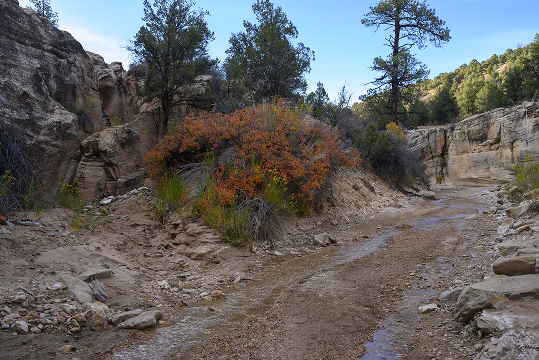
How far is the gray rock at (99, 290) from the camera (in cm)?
430.5
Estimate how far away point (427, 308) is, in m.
3.72
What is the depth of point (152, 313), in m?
3.97
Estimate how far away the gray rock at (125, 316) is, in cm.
386.9
